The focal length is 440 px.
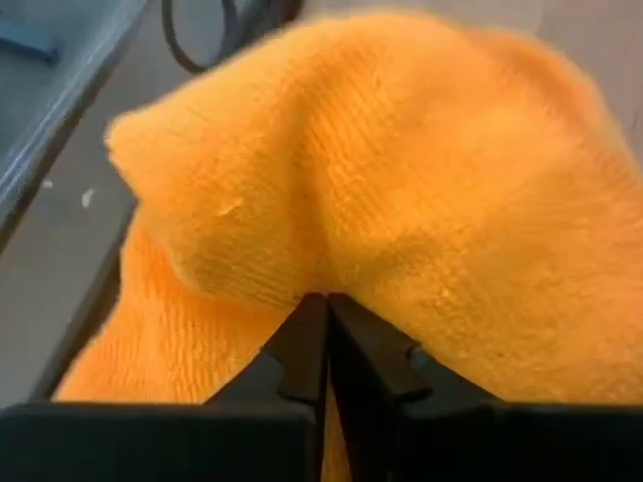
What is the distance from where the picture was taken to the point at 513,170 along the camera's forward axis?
10.6 cm

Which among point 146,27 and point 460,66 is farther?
point 146,27

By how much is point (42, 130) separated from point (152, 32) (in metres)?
0.519

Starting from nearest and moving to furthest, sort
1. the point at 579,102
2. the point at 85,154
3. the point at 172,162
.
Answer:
the point at 172,162 → the point at 579,102 → the point at 85,154

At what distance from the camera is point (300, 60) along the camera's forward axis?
0.104m

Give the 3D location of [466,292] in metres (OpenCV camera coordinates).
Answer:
(0.033, 0.012, 0.101)

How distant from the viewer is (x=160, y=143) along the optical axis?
9.9cm

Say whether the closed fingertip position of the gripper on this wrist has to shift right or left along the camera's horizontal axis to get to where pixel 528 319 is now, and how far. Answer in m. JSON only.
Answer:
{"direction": "right", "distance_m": 0.045}

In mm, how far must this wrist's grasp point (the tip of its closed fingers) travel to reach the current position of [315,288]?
9

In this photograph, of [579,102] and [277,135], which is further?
[579,102]

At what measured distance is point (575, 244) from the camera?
10.4cm

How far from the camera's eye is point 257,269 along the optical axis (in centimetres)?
10.4

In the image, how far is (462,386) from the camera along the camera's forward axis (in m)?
0.064

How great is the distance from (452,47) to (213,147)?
0.067m

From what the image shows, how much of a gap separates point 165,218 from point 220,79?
0.037 metres

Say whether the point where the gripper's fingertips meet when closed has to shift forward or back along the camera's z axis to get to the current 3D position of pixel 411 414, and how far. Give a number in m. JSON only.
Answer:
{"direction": "back", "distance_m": 0.053}

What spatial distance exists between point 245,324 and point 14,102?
1.884m

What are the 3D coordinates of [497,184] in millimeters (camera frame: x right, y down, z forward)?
(41, -13, 105)

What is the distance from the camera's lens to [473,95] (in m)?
0.114

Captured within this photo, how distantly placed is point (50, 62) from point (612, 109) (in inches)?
73.73

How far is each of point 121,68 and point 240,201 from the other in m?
1.639

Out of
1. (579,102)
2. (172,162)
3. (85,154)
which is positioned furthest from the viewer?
(85,154)

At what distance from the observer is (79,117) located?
1434mm

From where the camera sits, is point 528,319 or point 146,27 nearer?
point 528,319

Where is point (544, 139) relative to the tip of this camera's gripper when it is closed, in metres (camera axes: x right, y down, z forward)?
(0.053, -0.045, 0.001)

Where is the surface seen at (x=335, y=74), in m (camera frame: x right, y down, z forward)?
(0.003, -0.040, 0.106)

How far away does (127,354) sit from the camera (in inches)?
4.28
